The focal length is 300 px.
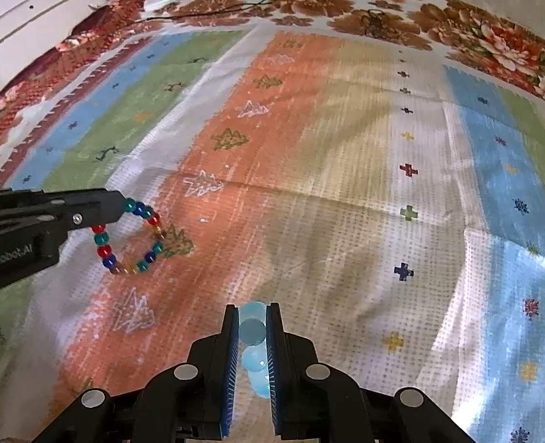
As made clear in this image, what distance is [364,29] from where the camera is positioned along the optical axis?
1.726 ft

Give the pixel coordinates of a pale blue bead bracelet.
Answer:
[252, 349]

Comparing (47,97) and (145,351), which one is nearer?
(145,351)

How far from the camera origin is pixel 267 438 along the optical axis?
0.498 feet

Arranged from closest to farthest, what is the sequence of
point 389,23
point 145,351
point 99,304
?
point 145,351, point 99,304, point 389,23

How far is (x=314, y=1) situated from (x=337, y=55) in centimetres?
32.7

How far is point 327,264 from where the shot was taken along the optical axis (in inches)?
8.88

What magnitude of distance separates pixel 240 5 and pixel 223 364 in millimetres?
814

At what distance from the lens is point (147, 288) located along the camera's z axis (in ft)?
0.718

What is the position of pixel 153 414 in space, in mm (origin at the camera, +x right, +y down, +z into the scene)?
(-28, 45, 56)

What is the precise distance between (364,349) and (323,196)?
0.441 ft

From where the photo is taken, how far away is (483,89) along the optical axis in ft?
1.300

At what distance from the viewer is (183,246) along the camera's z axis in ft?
0.793

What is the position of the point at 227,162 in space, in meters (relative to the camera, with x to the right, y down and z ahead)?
(-0.045, -0.060, 0.297)

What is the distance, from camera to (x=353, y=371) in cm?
17.5

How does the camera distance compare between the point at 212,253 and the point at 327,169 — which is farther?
the point at 327,169

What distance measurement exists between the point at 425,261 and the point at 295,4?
26.96 inches

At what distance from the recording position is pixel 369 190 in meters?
0.263
